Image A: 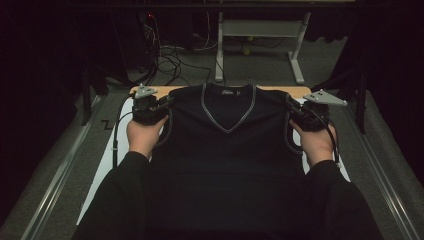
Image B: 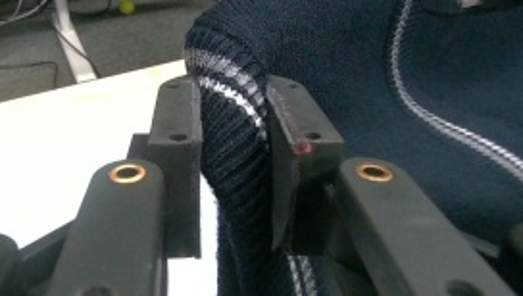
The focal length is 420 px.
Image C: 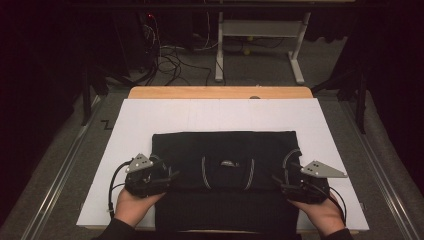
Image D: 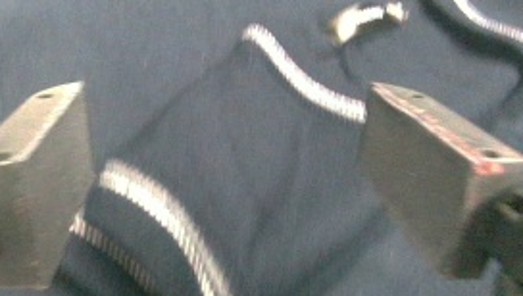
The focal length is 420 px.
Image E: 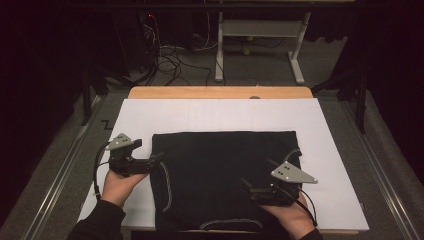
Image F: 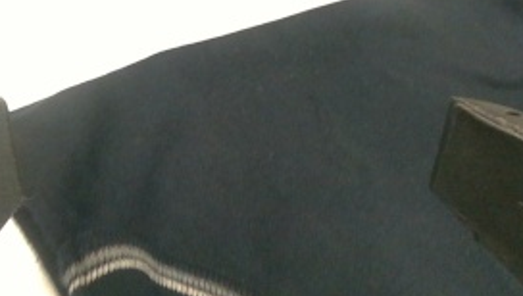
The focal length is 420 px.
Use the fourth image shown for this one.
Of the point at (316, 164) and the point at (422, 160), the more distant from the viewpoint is the point at (316, 164).
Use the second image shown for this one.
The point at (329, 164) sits 0.3 feet from the camera.
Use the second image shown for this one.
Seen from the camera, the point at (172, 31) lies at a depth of 5.5 feet.
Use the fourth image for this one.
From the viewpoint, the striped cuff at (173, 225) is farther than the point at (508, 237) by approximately 0.3 feet.
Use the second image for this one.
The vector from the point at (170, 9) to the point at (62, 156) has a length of 5.3 feet.
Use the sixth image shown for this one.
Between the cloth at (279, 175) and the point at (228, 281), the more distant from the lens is the cloth at (279, 175).
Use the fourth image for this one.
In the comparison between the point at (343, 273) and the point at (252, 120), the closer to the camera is the point at (343, 273).
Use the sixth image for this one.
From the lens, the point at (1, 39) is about 0.8 feet away.
